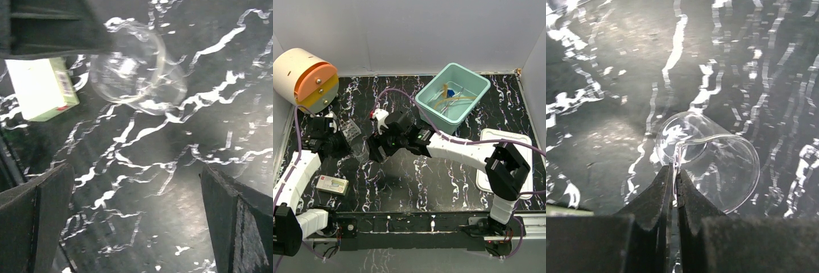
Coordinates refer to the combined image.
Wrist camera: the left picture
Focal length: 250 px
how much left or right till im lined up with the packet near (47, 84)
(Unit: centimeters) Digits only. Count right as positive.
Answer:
-10.6
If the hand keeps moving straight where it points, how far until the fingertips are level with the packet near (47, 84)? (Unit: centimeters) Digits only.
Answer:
15.0
